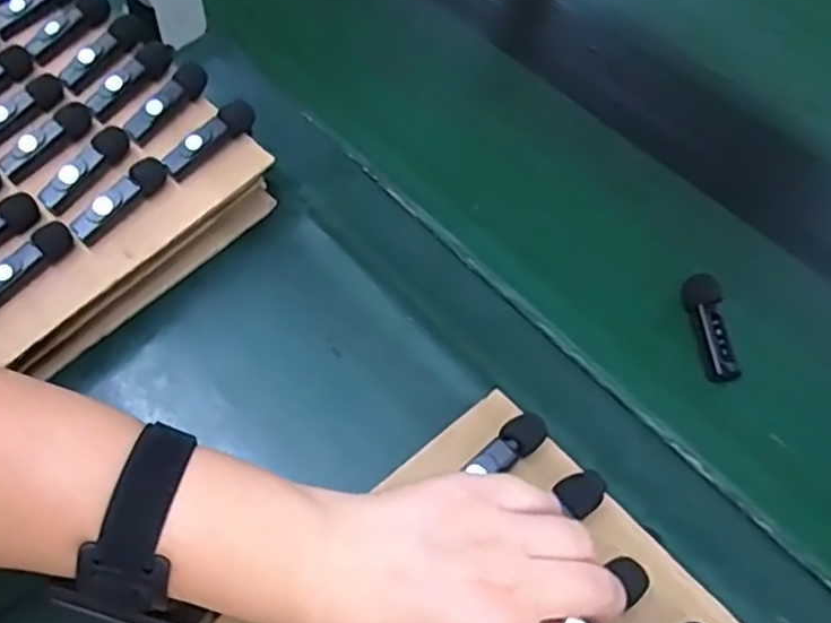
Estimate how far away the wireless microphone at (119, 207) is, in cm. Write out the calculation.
Edges: (76, 236), (162, 164)
True span parallel to the image plane ≈ 6.6 cm
Span in pixels = √((162 - 76)² + (236 - 164)²) = 112 px
Focal length ≈ 730 px
Distance from the camera = focal length × true span / span in pixels = 730 × 6.6 / 112 = 43.0 cm
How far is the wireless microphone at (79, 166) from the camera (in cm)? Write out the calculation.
Edges: (43, 205), (125, 133)
True span parallel to the image plane ≈ 6.5 cm
Span in pixels = √((125 - 43)² + (205 - 133)²) = 109 px
Distance from the camera = focal length × true span / span in pixels = 730 × 6.5 / 109 = 43.5 cm
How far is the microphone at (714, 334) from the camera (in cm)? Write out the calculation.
Edges: (696, 273), (722, 383)
True span parallel to the image plane ≈ 6.6 cm
Span in pixels = √((722 - 696)² + (383 - 273)²) = 113 px
Distance from the camera = focal length × true span / span in pixels = 730 × 6.6 / 113 = 42.6 cm
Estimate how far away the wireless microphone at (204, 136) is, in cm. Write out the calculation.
Edges: (166, 168), (252, 108)
True span parallel to the image plane ≈ 6.4 cm
Span in pixels = √((252 - 166)² + (168 - 108)²) = 105 px
Distance from the camera = focal length × true span / span in pixels = 730 × 6.4 / 105 = 44.5 cm
